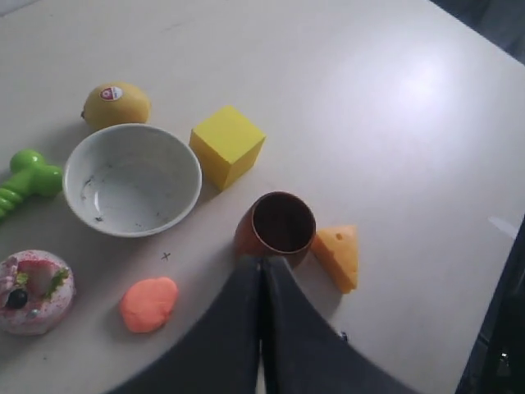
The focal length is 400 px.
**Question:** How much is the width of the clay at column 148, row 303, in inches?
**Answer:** Around 2.1 in

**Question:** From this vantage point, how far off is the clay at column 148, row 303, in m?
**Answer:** Around 0.376 m

